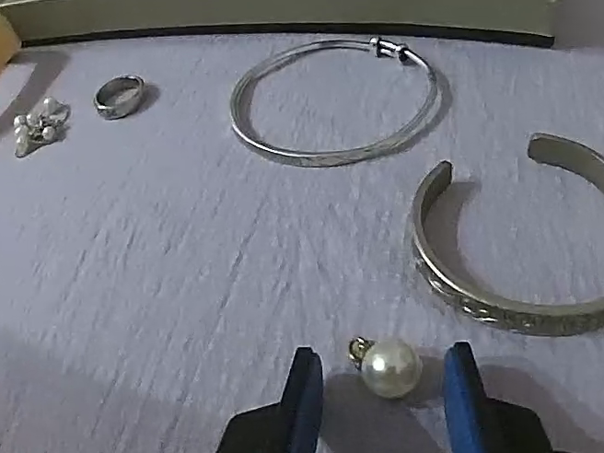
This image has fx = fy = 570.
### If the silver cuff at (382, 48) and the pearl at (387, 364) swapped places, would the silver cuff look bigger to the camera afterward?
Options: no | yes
yes

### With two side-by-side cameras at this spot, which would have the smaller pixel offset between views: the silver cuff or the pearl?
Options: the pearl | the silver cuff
the silver cuff

